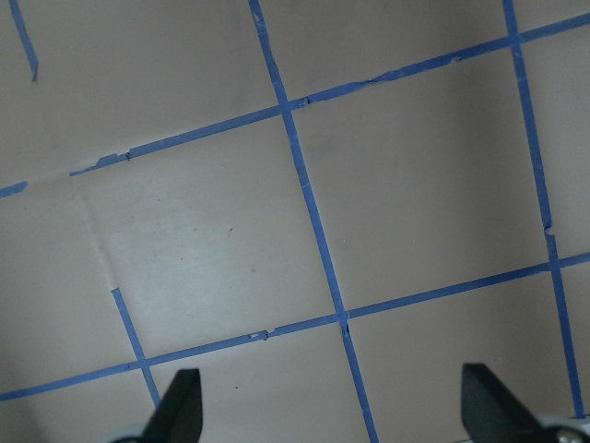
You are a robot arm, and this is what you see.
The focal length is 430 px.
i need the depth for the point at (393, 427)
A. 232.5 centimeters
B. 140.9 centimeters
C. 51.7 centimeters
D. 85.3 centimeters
C. 51.7 centimeters
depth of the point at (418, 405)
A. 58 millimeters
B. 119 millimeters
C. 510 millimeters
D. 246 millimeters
C. 510 millimeters
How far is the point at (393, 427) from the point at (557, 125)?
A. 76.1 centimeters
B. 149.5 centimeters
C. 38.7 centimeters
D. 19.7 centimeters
C. 38.7 centimeters
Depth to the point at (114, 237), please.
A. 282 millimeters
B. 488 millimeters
B. 488 millimeters
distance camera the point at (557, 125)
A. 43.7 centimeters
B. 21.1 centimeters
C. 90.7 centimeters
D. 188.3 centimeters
A. 43.7 centimeters
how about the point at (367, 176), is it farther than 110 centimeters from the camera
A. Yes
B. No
B. No
